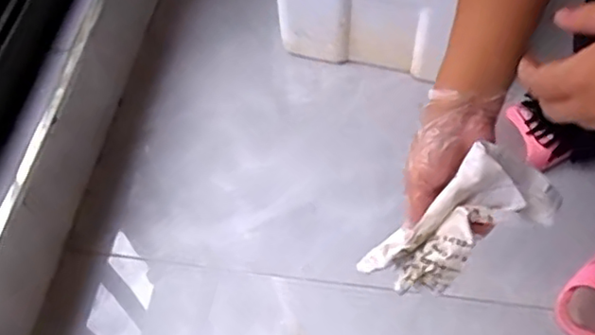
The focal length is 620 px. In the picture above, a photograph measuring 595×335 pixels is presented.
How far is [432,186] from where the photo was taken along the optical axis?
0.49 m

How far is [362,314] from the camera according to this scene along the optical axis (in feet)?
2.31

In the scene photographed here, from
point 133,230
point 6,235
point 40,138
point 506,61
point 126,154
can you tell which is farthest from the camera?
point 126,154

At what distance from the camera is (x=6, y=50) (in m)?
0.70

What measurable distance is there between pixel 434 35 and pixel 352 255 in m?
0.31

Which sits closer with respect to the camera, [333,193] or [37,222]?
[37,222]

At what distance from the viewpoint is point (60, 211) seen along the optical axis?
73.7 centimetres

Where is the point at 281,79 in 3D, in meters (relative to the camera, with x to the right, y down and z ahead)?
(-0.023, -0.130, 0.911)

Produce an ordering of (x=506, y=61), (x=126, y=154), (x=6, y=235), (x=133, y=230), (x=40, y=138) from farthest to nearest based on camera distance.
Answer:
(x=126, y=154)
(x=133, y=230)
(x=40, y=138)
(x=6, y=235)
(x=506, y=61)

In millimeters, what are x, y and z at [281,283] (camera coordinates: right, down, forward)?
(-19, 137, 732)

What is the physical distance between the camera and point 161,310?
72.5 centimetres

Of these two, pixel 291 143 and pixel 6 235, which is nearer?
pixel 6 235

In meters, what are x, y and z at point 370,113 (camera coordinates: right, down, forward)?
(0.100, -0.075, 0.846)

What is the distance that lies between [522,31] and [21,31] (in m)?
0.56

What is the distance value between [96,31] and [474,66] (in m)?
0.52

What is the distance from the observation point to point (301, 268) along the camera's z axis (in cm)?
74.0

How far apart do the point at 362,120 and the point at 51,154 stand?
39.3 cm

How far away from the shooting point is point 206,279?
2.433ft

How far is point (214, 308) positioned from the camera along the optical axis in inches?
28.56

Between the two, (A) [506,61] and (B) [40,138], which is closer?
(A) [506,61]

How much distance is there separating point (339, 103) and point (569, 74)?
0.51 m

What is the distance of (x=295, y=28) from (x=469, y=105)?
1.387ft

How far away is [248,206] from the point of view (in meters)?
0.78
